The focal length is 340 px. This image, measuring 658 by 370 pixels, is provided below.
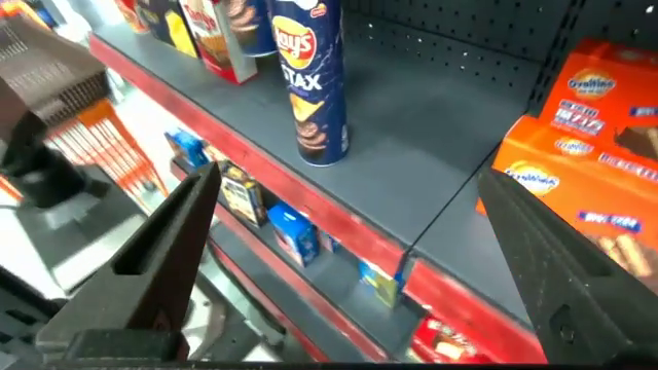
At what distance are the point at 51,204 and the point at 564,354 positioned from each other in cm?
68.1

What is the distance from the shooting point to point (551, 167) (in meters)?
0.268

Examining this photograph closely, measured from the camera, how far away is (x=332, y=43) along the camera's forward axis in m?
0.297

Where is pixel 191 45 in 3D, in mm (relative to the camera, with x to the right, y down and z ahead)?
(-240, -246, 589)

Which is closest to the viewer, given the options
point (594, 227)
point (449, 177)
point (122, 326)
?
point (122, 326)

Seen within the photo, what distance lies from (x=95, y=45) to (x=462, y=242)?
83.4cm

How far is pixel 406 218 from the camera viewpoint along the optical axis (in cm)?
35.8

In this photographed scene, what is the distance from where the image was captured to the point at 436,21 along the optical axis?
488 millimetres

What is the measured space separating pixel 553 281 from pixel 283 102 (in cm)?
46.4

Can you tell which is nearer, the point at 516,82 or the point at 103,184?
the point at 516,82

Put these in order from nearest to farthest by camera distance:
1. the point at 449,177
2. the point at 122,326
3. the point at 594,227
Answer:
1. the point at 122,326
2. the point at 594,227
3. the point at 449,177

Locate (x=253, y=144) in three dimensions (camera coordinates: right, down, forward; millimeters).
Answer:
(-100, -54, 452)

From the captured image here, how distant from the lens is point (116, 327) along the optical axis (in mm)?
64

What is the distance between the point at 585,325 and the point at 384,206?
0.984 feet

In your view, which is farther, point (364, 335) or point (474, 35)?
point (364, 335)

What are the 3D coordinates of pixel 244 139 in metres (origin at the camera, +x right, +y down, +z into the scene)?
(-0.114, -0.062, 0.460)

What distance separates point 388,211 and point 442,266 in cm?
8.0

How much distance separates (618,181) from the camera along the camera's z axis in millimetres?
243

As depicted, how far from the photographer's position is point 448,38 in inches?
19.33

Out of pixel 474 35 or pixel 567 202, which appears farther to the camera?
pixel 474 35

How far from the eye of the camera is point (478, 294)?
11.95 inches

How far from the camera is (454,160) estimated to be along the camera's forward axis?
1.310 ft

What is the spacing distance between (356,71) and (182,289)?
497 mm
